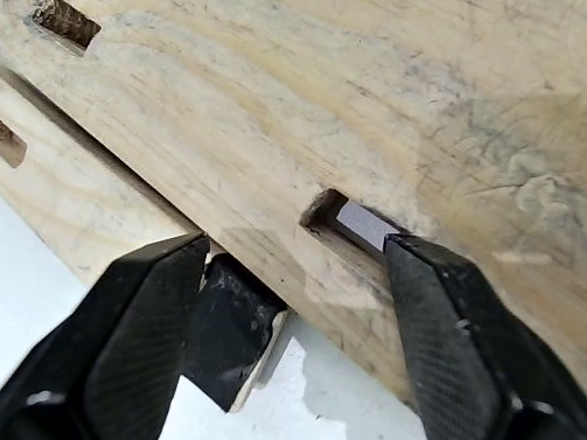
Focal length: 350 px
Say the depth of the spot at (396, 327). I'd say 0.091 metres.
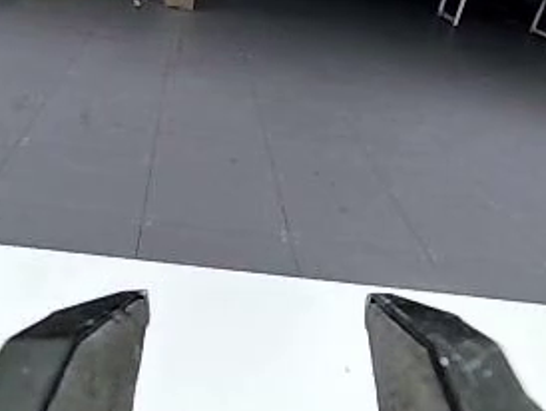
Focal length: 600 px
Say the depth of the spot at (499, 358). I'd say 0.069 metres.
